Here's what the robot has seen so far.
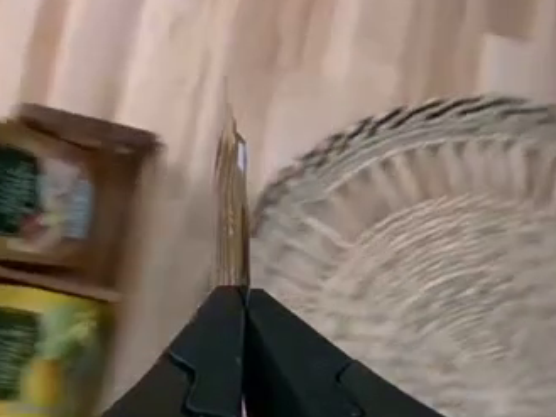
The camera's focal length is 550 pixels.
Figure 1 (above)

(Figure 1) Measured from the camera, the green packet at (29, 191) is 0.26 m away.
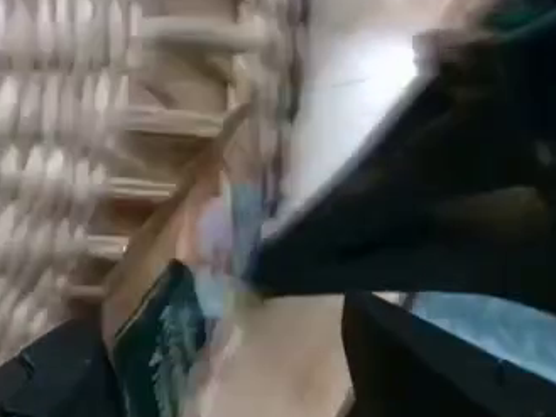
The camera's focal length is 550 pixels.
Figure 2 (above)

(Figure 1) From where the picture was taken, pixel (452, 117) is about 0.37 m away.
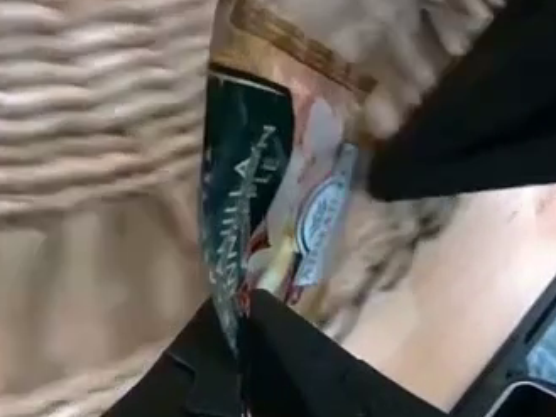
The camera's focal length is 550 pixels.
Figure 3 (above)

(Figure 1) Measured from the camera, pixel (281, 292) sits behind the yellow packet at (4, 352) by 0.09 m.
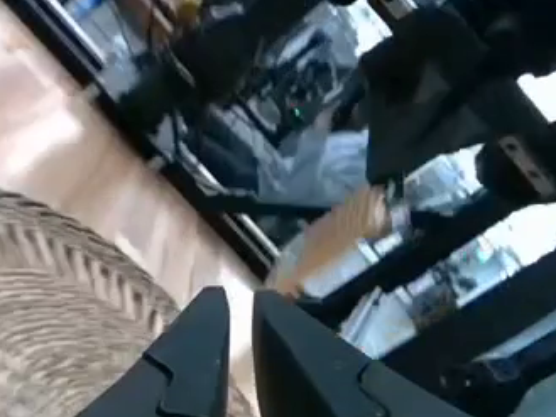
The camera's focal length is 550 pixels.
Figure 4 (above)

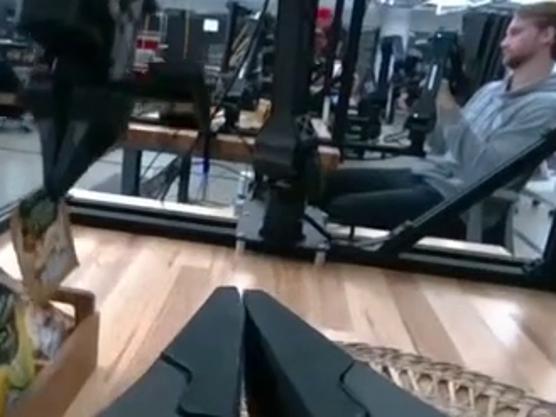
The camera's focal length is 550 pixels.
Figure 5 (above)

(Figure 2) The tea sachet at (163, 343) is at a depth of 0.11 m.
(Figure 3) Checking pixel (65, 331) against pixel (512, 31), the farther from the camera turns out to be pixel (512, 31).
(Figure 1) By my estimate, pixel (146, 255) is 0.31 m from the camera.
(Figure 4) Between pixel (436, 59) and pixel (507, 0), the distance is 0.04 m.
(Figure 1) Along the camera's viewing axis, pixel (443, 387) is 0.35 m out.
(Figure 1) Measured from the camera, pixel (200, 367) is 0.07 m away.
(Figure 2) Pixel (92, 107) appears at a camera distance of 0.09 m.
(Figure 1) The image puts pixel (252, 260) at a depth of 0.33 m.
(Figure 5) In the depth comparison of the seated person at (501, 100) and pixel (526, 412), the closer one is pixel (526, 412).
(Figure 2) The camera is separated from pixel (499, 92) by 0.12 m.
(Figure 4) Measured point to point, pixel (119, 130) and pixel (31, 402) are 0.39 m apart.
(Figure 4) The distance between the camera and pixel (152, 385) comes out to 0.06 m.
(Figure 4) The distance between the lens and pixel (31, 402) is 0.24 m.
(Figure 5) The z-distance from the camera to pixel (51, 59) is 0.37 m.
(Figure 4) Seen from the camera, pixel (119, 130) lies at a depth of 0.58 m.
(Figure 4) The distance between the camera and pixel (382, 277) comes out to 0.72 m.
